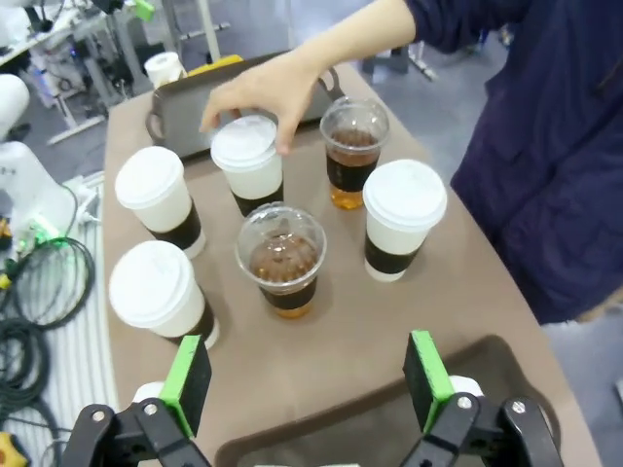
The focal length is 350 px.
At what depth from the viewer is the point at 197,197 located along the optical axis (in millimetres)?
573

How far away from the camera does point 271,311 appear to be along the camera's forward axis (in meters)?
0.464

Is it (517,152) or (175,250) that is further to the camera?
(517,152)

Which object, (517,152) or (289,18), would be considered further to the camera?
(289,18)

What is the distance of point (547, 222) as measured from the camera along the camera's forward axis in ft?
1.342

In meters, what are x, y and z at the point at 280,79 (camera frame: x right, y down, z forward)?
(-0.036, -0.185, 0.371)

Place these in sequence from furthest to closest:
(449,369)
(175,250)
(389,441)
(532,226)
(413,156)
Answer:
1. (413,156)
2. (532,226)
3. (449,369)
4. (389,441)
5. (175,250)

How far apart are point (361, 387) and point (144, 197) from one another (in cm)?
34.3

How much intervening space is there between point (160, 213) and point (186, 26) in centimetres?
327.4

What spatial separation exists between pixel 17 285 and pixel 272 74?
786mm

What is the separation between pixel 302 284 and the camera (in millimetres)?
340

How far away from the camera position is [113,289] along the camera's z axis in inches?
12.07

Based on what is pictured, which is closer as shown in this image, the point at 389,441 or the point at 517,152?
the point at 389,441

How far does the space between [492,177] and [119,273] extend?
52.4cm

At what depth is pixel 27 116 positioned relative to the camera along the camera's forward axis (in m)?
2.320

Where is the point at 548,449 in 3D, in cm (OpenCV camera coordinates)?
(6.0, 5.2, 6.3)

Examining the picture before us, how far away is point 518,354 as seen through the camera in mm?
413

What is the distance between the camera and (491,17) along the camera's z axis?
35.3 cm

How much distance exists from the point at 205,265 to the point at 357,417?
0.301 metres

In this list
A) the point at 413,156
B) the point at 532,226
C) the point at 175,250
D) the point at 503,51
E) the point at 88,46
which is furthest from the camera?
the point at 503,51

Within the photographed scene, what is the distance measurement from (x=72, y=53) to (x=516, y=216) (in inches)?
122.20

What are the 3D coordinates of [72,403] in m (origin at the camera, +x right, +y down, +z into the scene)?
(-0.463, 0.311, 0.518)

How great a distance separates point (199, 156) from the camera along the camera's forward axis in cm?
61.2
